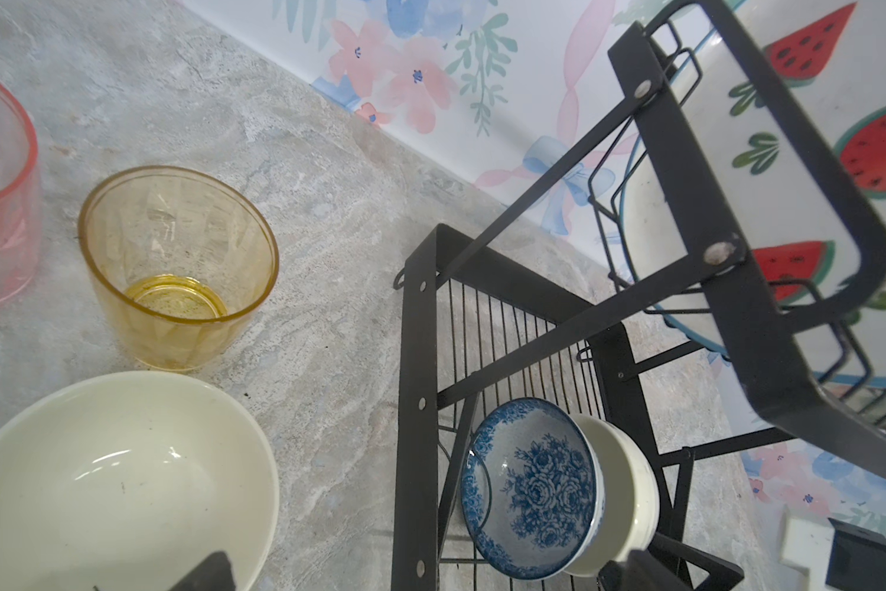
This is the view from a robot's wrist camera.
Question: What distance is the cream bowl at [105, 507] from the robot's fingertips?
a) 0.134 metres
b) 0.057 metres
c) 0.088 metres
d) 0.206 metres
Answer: d

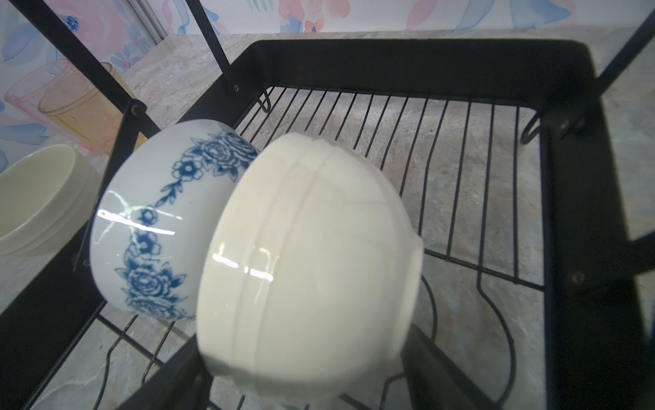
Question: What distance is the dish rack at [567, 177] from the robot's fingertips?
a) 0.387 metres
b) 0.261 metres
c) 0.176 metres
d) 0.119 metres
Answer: c

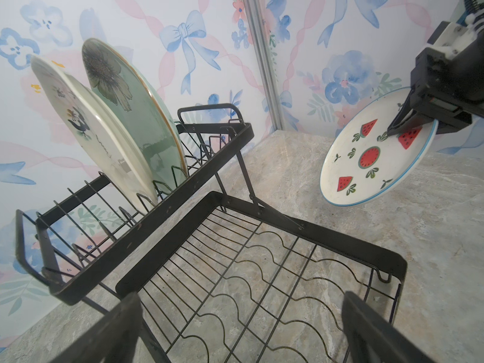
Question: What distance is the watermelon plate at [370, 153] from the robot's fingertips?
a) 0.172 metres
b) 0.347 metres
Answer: b

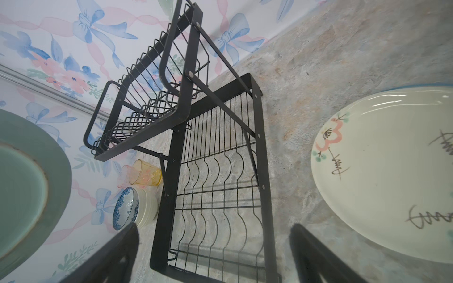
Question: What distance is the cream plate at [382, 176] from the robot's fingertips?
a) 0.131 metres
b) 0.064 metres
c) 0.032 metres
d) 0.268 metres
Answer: d

